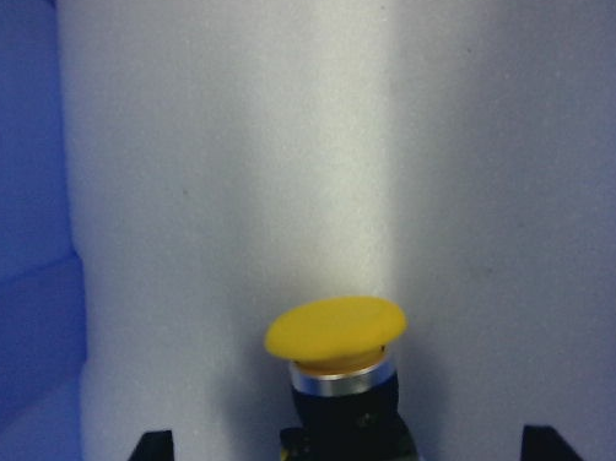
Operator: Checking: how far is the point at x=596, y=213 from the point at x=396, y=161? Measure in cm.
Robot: Approximately 7 cm
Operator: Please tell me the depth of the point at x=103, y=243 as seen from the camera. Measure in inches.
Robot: Approximately 7 in
